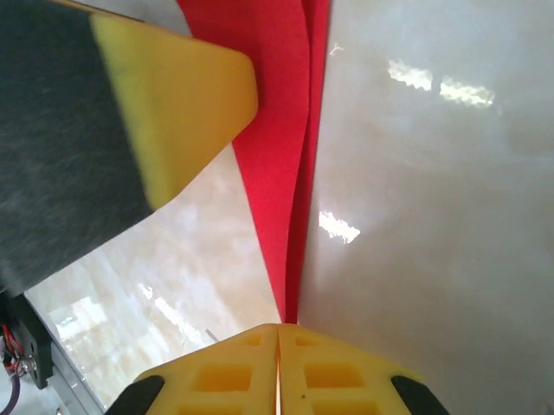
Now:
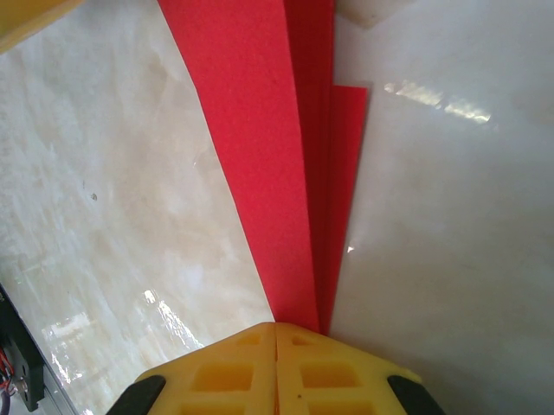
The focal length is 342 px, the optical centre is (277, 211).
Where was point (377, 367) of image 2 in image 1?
on the gripper
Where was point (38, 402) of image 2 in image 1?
[47, 379]
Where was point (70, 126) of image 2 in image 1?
hidden
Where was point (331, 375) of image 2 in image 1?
on the gripper
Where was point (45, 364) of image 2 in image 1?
[53, 341]
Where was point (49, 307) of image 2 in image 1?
[55, 281]
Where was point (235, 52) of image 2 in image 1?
out of view
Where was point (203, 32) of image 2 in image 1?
out of view
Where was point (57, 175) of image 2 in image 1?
hidden
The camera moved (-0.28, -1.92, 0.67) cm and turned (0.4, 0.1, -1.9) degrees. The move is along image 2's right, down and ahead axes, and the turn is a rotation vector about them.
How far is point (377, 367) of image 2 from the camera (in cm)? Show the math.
Match in image 1: it moves with the camera, so can't triangulate
Estimated depth ≈ 6.6 cm
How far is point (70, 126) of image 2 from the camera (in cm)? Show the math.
Match in image 1: hidden, so can't triangulate
Estimated depth ≈ 14.8 cm
